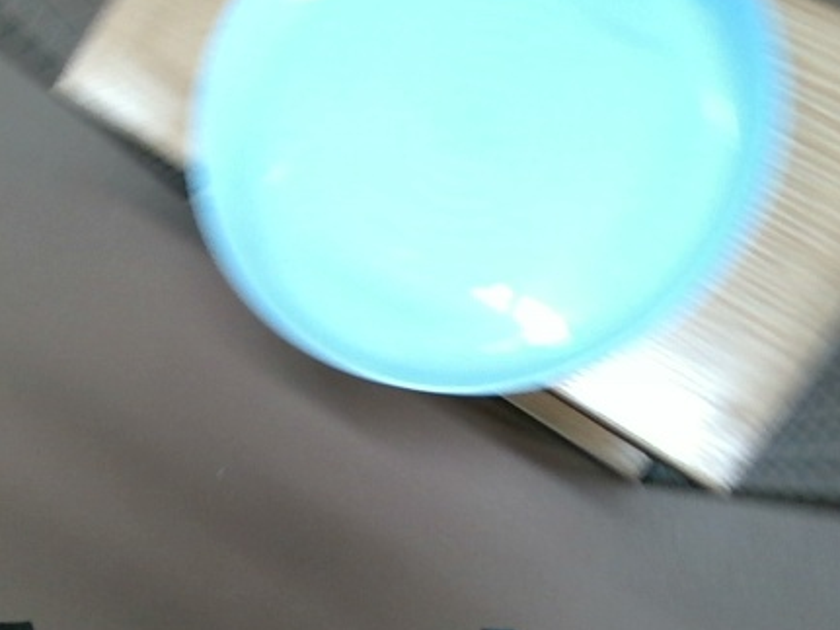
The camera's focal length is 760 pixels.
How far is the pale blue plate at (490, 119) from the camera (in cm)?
24.0
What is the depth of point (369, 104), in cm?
26.8
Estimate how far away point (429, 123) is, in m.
0.263
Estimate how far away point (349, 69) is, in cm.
27.1
